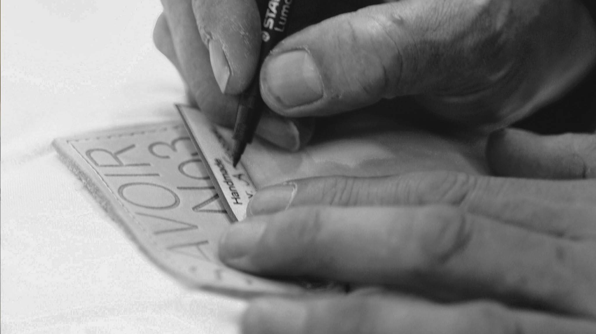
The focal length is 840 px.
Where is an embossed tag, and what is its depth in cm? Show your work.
Location: (166, 201)
Edges: (91, 133), (300, 292)
Size in the image = sqrt((300 - 91)^2 + (292 - 133)^2) = 263 px
True size ≈ 7.5 cm
Depth = focal length * true size / size in the image = 840 * 7.5 / 263 = 24.0 cm
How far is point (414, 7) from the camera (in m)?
0.260
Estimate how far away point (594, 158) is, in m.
0.261
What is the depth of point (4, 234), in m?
0.243
